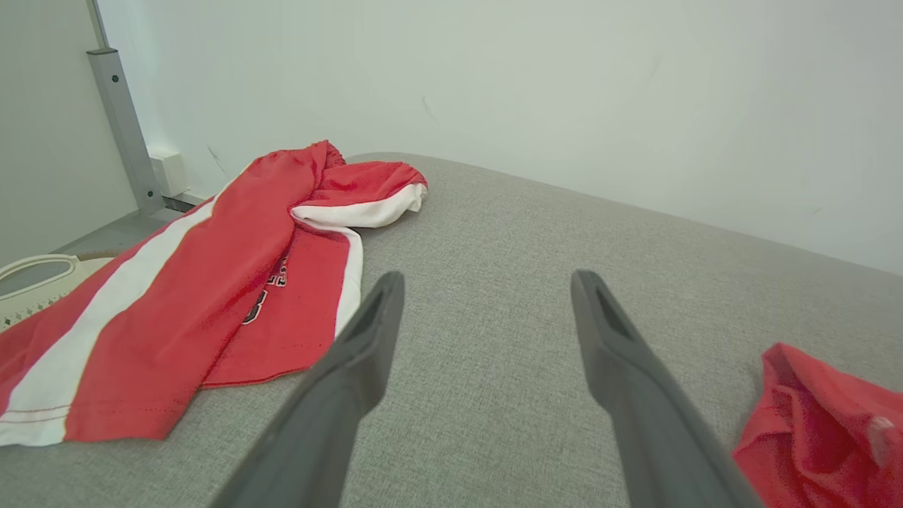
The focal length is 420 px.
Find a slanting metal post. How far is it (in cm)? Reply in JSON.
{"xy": [105, 58], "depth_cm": 69.9}
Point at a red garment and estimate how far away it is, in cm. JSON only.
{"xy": [889, 473], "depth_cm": 17.8}
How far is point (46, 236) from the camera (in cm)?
67.5
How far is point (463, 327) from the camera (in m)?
0.264
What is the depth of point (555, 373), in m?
0.241
